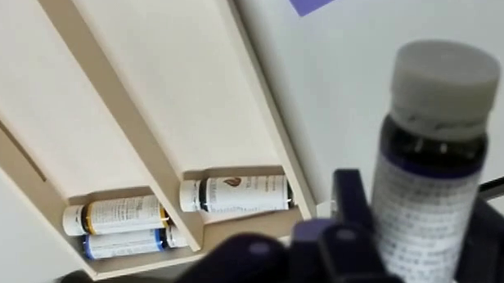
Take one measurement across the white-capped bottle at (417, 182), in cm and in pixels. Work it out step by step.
Physical span ≈ 2.4 cm
Edges: (373, 173), (477, 194)
Apparent span = sqrt((477 - 373)^2 + (194 - 173)^2) = 106 px
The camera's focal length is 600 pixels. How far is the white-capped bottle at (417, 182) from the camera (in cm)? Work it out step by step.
Distance from the camera = focal length * physical span / apparent span = 600 * 2.4 / 106 = 13.6 cm
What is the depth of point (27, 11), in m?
0.32
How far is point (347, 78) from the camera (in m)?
0.37
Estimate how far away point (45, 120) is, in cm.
37.8
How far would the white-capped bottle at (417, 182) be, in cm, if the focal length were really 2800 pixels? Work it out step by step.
Distance from the camera = focal length * physical span / apparent span = 2800 * 2.4 / 106 = 63.4 cm
